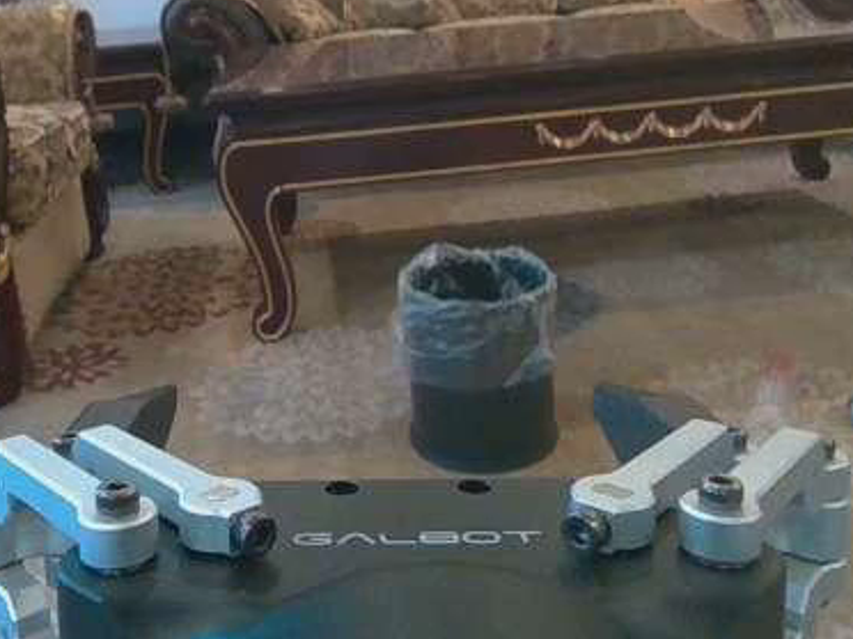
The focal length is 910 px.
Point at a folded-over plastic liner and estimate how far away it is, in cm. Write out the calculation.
Position in the image: (478, 308)
Endpoints: (400, 314), (551, 319)
Apparent size = sqrt((551 - 400)**2 + (319 - 314)**2) = 151 px
Actual size ~ 21.1 cm
Distance = focal length * actual size / apparent size = 910 * 21.1 / 151 = 127.2 cm
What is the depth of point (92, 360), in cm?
178.9
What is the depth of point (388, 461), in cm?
134.8
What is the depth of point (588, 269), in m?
2.040
